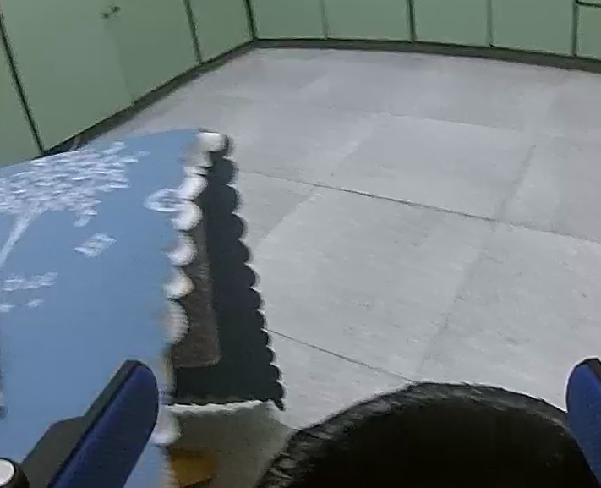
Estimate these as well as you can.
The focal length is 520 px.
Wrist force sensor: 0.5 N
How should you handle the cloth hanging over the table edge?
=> Gently, without tugging it off the table.
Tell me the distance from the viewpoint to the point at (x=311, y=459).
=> I'd say 433 mm.
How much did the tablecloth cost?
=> I can't tell its price from the picture.
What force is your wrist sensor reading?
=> 0.5 N
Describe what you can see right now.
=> A blue cloth with a white tree print and scalloped edge hangs on the left, above a grey tiled floor with pale green cabinets behind and a dark rounded object at the bottom between my blue gripper fingers.
